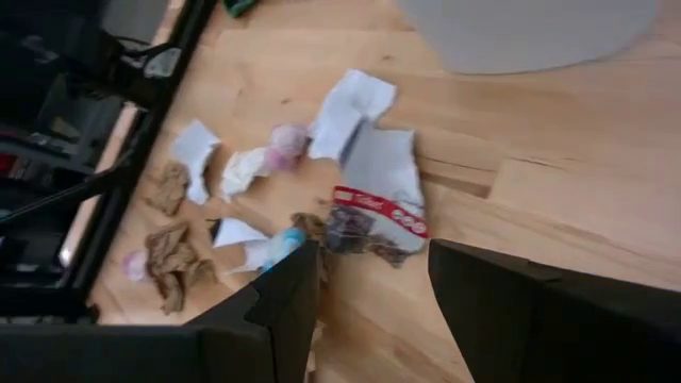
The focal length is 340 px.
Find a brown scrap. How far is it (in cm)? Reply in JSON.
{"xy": [166, 200], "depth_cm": 48.2}
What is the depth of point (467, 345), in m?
0.083
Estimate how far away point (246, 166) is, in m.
0.383
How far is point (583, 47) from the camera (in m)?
0.230
